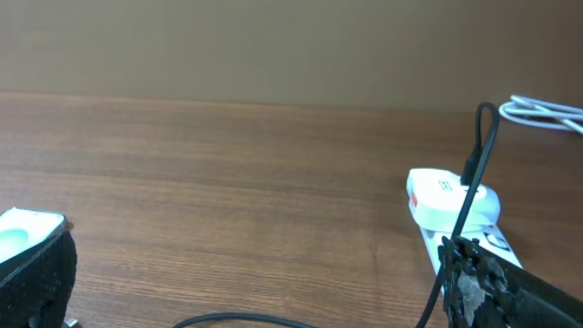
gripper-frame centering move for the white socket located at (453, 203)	right by 0.162 m / down by 0.131 m
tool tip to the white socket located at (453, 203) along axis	0.191 m
